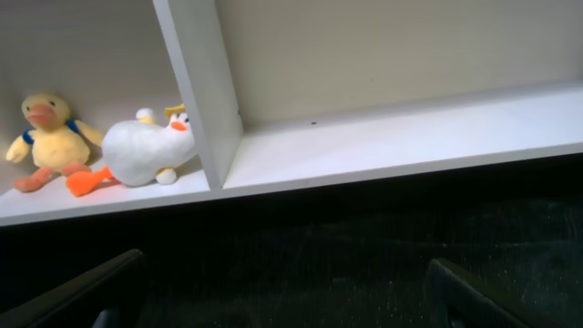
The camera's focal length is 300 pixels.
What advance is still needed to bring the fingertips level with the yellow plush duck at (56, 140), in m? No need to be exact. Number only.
0.29
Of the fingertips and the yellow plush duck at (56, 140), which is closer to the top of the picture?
the yellow plush duck at (56, 140)
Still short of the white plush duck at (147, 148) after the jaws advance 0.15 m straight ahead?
yes
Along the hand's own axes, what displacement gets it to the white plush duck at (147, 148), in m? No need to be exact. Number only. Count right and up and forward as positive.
-0.16, -0.06, 0.22
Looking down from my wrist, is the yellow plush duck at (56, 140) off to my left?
yes
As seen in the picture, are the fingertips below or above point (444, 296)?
above
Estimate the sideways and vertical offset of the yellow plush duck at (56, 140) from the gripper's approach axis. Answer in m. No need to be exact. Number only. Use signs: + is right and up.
-0.32, -0.08
